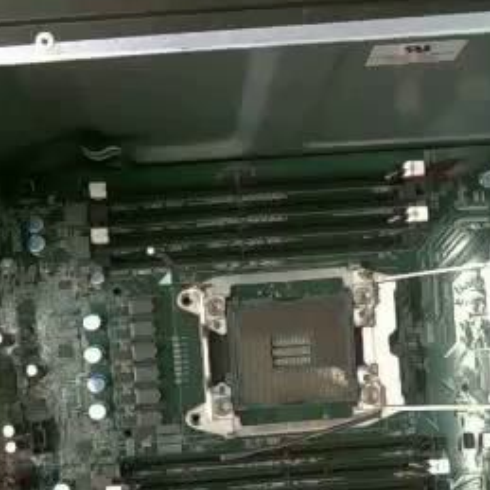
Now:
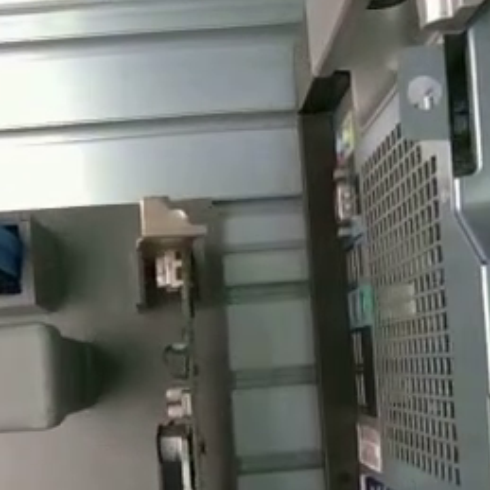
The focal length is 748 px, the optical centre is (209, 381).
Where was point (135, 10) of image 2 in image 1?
out of view
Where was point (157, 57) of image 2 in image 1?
out of view
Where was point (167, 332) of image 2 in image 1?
out of view
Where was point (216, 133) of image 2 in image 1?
out of view
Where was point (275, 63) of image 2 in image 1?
out of view
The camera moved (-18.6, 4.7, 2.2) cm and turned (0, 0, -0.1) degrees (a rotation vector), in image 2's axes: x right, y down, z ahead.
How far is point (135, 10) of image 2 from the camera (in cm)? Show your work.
In image 1: out of view, so can't triangulate
Depth by eye ≈ 34.2 cm
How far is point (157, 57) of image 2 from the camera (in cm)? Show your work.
In image 1: out of view, so can't triangulate
Depth by eye ≈ 34.2 cm
